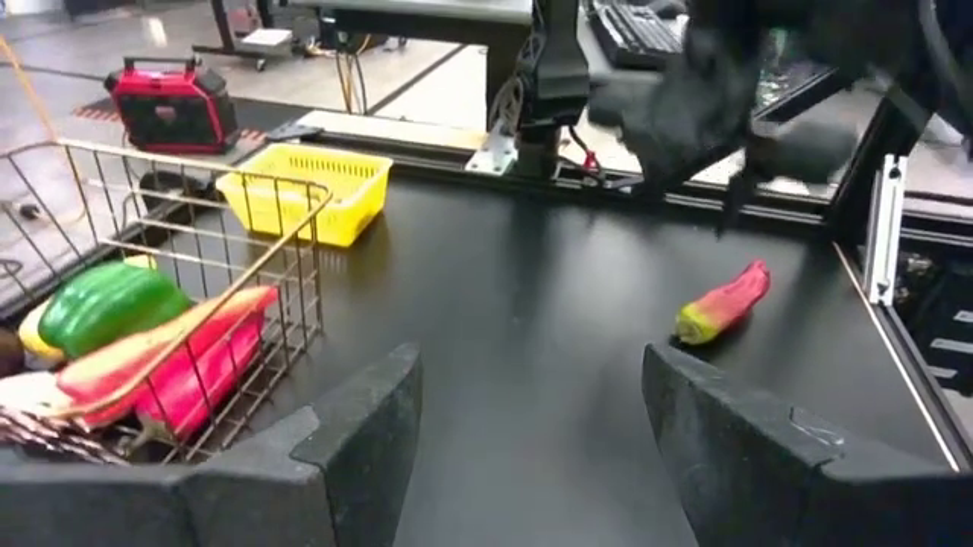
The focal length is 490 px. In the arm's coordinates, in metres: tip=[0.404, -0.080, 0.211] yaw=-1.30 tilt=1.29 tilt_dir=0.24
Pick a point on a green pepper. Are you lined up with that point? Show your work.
Green pepper: at (119, 298)
Going straight down, the gripper lands: below the image
Offset right in the image ≈ -0.260 m
Offset up in the image ≈ 0.190 m
Image right, in the arm's axes = (cos(yaw), sin(yaw)) = (cos(-1.30), sin(-1.30)) = (0.267, -0.964)
Image up, in the arm's axes = (-sin(yaw), cos(yaw)) = (0.964, 0.267)
Move = offset right × image right + offset up × image up = -0.260 × (0.267, -0.964) + 0.190 × (0.964, 0.267) = (0.114, 0.301) m
Target = tip + move = (0.404, -0.080) + (0.114, 0.301) = (0.518, 0.221) m
Length of the move = √(0.114² + 0.301²) = 0.322 m
Lined up (within 0.02 m)? 0.322 ≥ 0.02, so no
